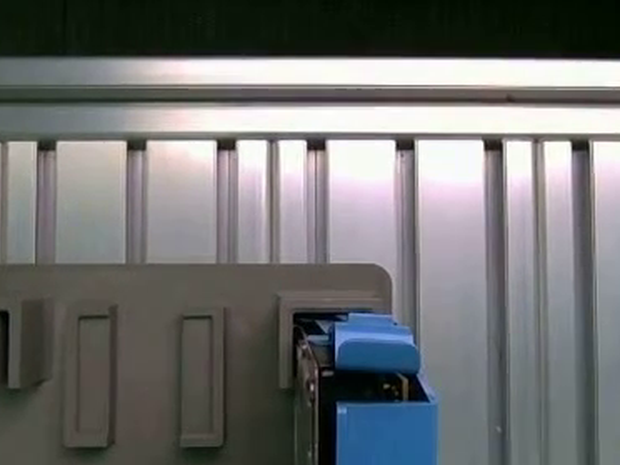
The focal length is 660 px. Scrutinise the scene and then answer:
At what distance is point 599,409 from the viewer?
0.945ft

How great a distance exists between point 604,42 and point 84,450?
3.724ft

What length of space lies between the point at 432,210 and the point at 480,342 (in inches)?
2.45

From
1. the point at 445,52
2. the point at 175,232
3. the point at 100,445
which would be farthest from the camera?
the point at 445,52

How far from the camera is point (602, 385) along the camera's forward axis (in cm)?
28.9

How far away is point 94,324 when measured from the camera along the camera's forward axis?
0.893ft

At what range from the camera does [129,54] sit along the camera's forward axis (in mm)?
1121

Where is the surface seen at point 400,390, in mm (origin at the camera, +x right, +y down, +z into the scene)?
(18, 32, 130)

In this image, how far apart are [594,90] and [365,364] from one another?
225 millimetres

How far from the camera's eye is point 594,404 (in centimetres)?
28.8

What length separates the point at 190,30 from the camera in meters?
1.12

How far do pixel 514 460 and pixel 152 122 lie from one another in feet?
0.72

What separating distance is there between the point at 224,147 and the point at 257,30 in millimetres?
883

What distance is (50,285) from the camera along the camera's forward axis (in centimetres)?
27.8

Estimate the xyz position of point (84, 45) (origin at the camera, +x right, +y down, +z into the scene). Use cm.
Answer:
(-37.7, -31.1, 111.9)

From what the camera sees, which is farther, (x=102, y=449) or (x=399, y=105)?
(x=399, y=105)

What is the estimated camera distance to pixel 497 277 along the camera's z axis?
29.3 cm

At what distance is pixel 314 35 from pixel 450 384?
92.9 cm

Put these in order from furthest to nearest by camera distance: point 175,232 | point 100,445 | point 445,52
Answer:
1. point 445,52
2. point 175,232
3. point 100,445

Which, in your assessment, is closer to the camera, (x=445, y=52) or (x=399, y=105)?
(x=399, y=105)

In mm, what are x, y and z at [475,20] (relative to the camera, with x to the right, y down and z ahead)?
(283, -361, 1134)

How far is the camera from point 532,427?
0.942 feet
